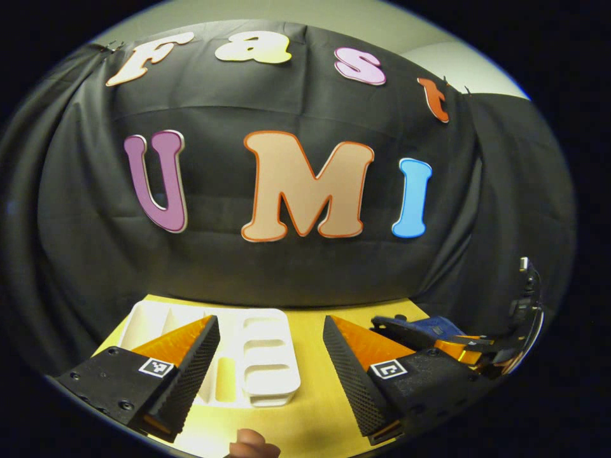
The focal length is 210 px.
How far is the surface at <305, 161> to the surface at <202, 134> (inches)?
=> approximately 9.7 inches
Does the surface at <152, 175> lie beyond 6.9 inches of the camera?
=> yes
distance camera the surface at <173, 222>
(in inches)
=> approximately 16.6 inches
